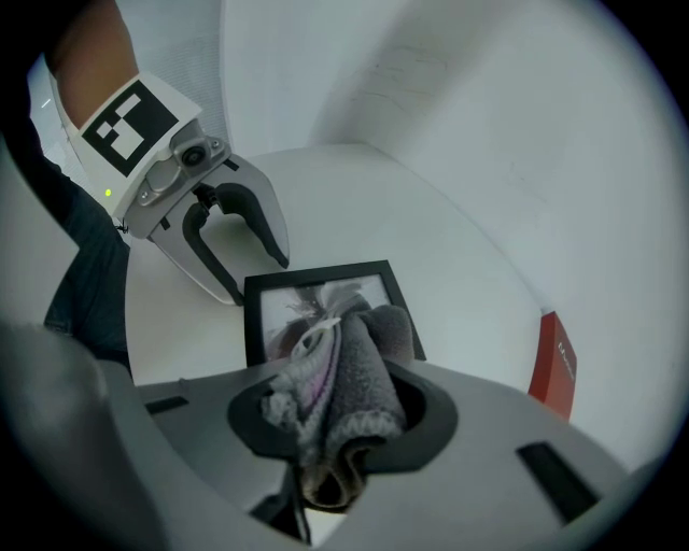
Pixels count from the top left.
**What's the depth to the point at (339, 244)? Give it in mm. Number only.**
200

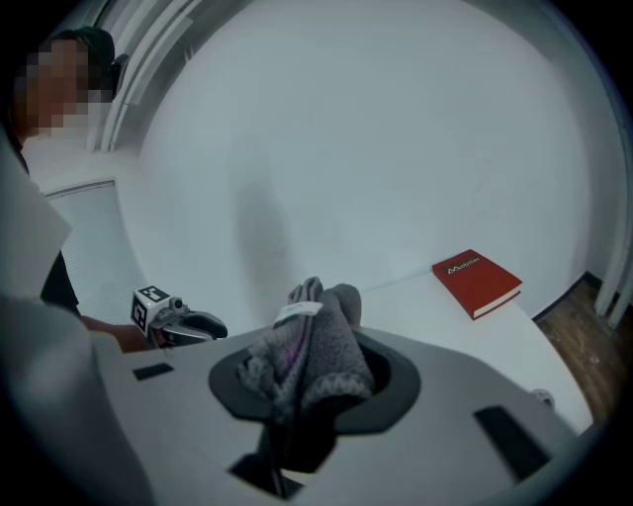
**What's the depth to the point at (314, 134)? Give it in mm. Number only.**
450

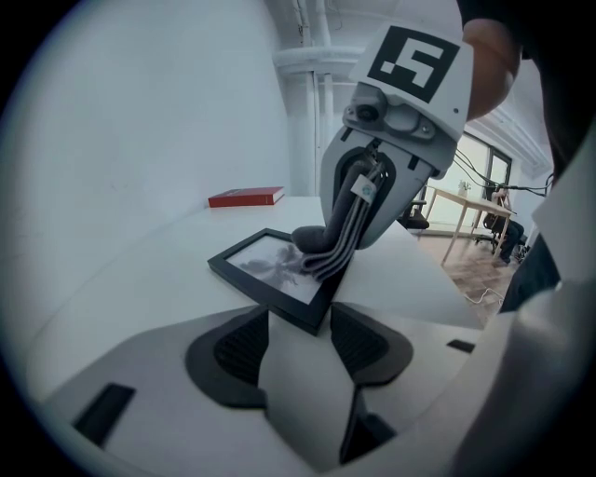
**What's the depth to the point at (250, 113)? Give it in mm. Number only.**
660

